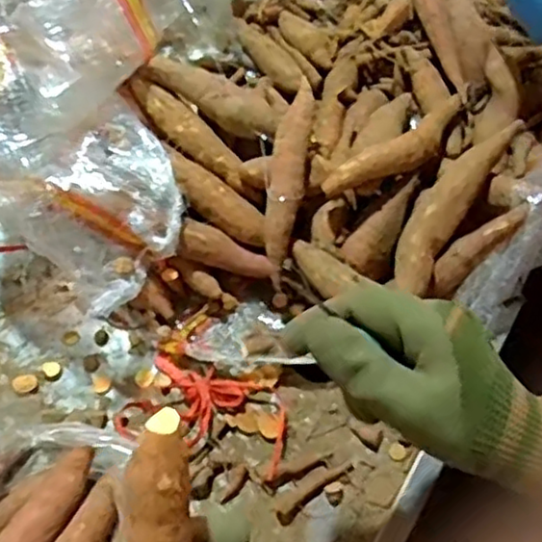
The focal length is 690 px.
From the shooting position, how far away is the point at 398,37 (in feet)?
2.108

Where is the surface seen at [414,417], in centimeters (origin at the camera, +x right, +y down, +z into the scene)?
(7.0, 7.1, 33.7)

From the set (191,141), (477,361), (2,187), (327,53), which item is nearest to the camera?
(477,361)

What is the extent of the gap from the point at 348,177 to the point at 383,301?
7.31 inches

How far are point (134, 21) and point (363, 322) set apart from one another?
342 millimetres

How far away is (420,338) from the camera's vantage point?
347 millimetres

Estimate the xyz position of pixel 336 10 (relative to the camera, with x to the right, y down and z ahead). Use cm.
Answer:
(6.7, -26.5, 68.3)

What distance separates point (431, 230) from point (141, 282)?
0.227 metres

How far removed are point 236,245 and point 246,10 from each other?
0.287 metres

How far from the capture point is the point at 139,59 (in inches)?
22.12

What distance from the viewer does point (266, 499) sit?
51.2 cm

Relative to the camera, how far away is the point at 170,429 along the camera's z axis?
280 mm

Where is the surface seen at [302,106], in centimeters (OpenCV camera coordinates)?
(2.5, -12.9, 53.1)

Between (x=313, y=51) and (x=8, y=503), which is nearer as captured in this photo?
(x=8, y=503)

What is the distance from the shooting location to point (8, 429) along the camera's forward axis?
0.532 metres

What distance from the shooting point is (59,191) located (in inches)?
19.97

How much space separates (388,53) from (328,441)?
35.3 cm

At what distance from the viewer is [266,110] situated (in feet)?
1.819

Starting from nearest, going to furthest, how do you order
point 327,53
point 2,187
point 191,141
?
point 2,187, point 191,141, point 327,53

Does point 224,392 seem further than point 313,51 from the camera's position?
No

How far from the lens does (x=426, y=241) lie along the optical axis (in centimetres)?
51.5

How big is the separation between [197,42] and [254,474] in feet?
1.360
